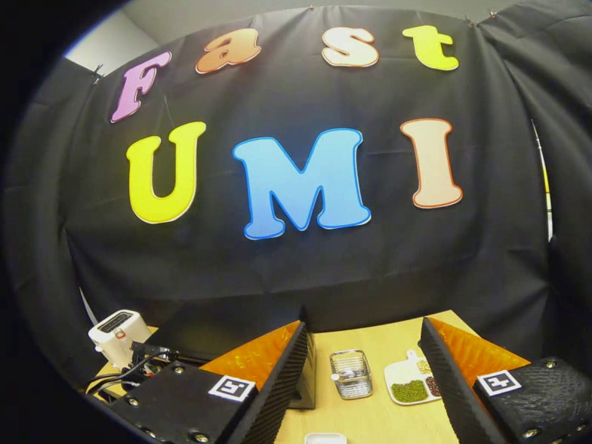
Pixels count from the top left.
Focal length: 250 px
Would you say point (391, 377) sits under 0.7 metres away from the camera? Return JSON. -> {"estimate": true}
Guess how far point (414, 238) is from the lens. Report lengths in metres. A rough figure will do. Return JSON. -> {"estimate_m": 0.59}
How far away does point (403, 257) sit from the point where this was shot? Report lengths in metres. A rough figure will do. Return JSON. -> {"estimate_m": 0.60}
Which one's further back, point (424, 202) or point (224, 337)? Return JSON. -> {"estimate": "point (224, 337)"}
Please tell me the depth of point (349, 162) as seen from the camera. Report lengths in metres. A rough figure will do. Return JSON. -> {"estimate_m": 0.59}
